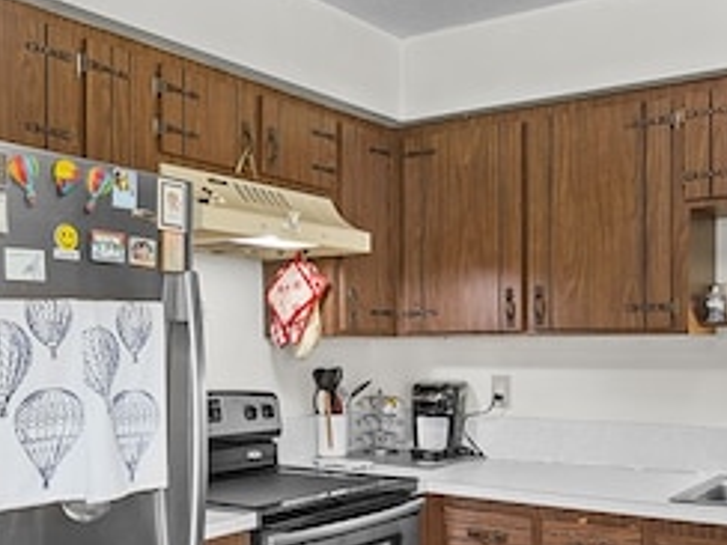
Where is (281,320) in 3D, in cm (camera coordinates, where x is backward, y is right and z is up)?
(-365, -30, -18)

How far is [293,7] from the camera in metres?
3.48

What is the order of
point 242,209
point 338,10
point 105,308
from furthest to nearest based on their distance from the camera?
point 338,10
point 242,209
point 105,308

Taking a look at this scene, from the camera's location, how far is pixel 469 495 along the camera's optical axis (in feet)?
10.7

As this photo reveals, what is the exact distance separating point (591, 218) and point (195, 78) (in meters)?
1.42

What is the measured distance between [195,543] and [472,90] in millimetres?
2237

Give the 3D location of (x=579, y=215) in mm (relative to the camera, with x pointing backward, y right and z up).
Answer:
(-3553, 750, 189)

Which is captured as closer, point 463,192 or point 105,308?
point 105,308

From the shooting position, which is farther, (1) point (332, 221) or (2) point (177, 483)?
(1) point (332, 221)

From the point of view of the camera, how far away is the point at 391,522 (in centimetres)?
315

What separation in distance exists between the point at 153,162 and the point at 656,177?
165cm

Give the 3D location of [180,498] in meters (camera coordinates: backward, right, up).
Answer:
(-2.16, -0.40, -0.50)

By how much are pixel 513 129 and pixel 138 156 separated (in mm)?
1474

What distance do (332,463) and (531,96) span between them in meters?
1.52

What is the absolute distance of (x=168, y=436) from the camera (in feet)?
7.05

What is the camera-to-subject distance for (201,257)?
3.52 m

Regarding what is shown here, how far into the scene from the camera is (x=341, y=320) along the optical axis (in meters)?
3.79

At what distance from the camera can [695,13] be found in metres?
3.34

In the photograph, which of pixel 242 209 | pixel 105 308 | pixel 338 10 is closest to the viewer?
pixel 105 308

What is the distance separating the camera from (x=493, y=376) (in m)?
4.01

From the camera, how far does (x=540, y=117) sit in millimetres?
3687

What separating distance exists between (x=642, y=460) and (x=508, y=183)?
112 cm

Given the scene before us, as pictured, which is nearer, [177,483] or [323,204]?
[177,483]
